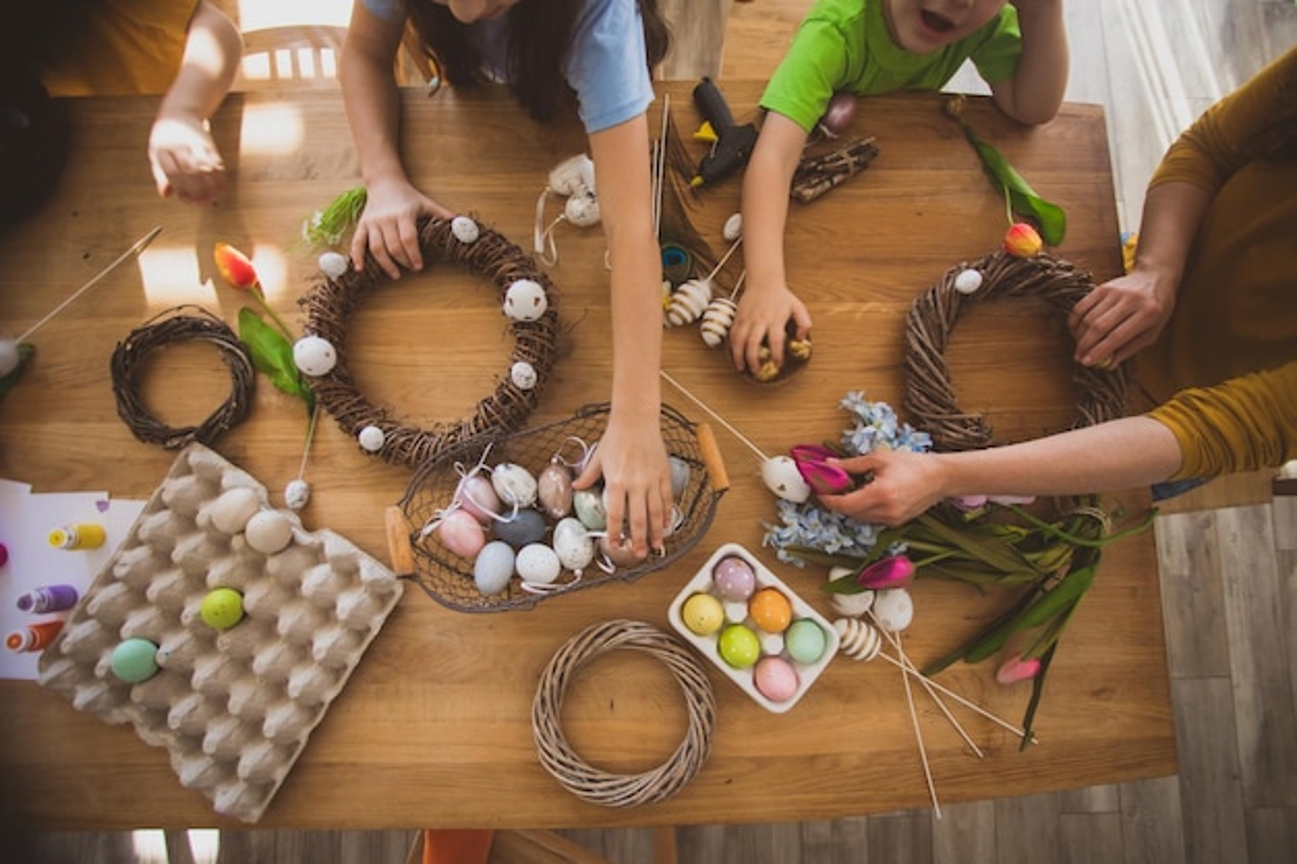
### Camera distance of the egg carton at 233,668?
I'd say 89.7 centimeters.

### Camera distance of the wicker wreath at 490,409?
I'd say 91.1 centimeters.

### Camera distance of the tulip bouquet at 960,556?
I'd say 92.2 centimeters.

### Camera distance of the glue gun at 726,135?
I'd say 101.1 centimeters.

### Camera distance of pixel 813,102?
I'd say 100.1 centimeters.

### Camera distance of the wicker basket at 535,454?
I'd say 94.8 centimeters.

